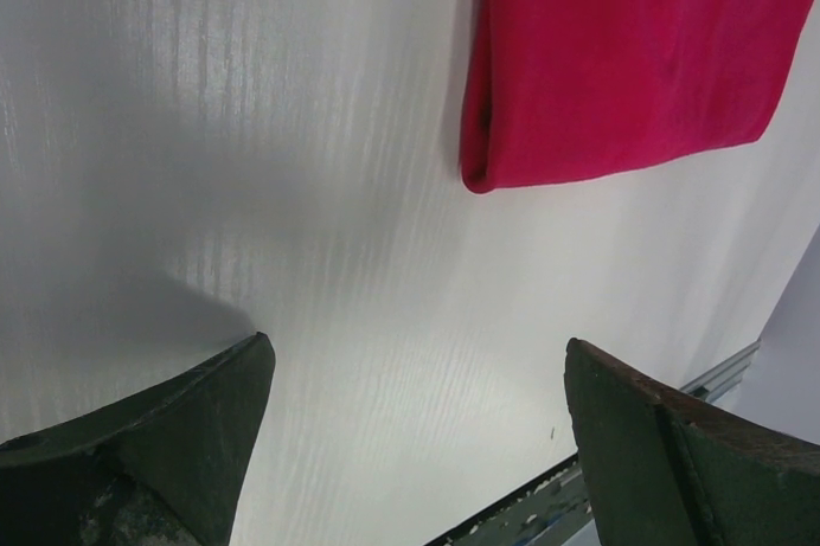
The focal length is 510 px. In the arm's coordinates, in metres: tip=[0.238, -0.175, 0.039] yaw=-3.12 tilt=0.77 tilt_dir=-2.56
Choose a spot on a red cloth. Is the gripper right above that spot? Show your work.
Red cloth: at (619, 85)
Going straight down, the gripper lands at: (352, 302)
Gap right in the image ≈ 0.106 m
Gap up in the image ≈ 0.063 m
Image right, in the arm's axes = (cos(yaw), sin(yaw)) = (cos(-3.12), sin(-3.12)) = (-1.000, -0.022)
Image up, in the arm's axes = (-sin(yaw), cos(yaw)) = (0.022, -1.000)
Move = gap right × image right + gap up × image up = 0.106 × (-1.000, -0.022) + 0.063 × (0.022, -1.000) = (-0.105, -0.065) m
Target = tip + move = (0.238, -0.175) + (-0.105, -0.065) = (0.133, -0.240) m
Distance to move = √((-0.105)² + (-0.065)²) = 0.123 m
Lined up (within 0.02 m)? 0.123 ≥ 0.02, so no
